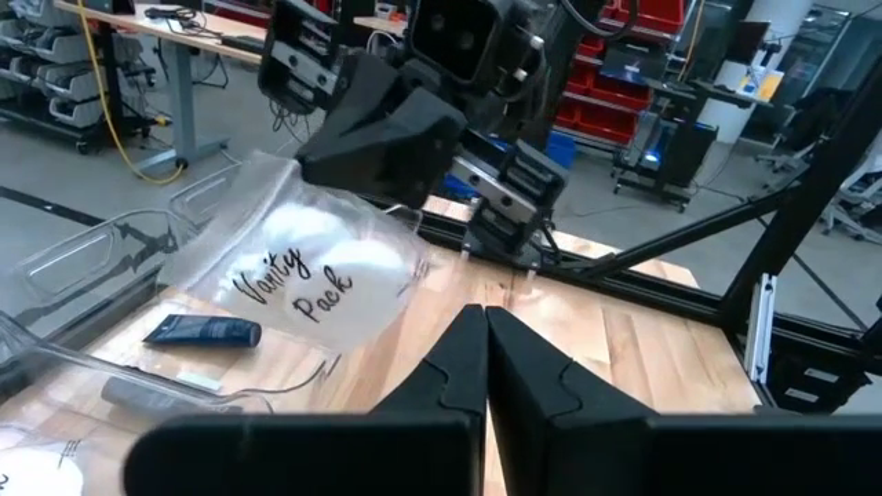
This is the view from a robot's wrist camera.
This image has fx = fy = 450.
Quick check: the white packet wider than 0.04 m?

yep

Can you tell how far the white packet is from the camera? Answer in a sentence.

The depth at the white packet is 0.185 m.

